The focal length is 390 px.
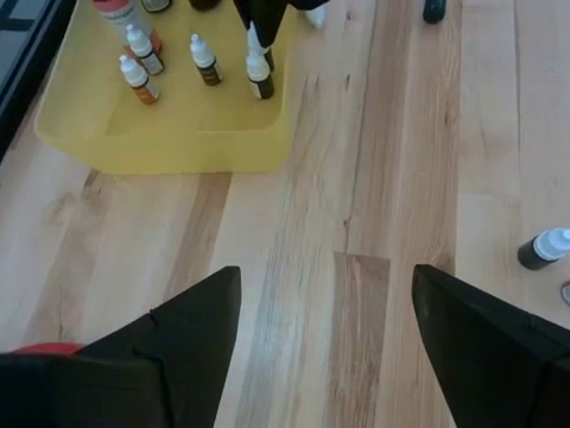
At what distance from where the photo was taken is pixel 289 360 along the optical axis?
25.5 cm

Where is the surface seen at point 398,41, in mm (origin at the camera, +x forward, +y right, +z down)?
(344, 102, -156)

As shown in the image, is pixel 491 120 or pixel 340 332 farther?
pixel 491 120

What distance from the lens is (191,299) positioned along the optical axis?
8.3 cm

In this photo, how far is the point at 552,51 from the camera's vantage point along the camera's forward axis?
0.315 meters

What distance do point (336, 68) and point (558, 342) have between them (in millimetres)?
319

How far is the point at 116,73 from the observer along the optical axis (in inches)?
14.91

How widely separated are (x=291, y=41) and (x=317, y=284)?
0.752 feet

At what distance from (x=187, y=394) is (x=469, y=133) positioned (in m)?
0.297

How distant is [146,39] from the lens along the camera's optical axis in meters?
0.349

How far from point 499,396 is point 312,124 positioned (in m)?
0.278

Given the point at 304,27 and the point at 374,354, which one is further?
the point at 304,27

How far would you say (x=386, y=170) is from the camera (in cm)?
29.7

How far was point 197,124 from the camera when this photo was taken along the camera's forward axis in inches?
13.43

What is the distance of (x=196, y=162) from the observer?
301mm

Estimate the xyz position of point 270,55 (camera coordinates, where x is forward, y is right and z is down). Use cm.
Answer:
(32.3, -1.2, -13.2)

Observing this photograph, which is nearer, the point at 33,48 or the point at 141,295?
the point at 141,295

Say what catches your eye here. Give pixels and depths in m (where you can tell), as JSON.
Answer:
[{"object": "bottle", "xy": [258, 74], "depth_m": 0.314}, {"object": "yellow mat", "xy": [168, 132]}]
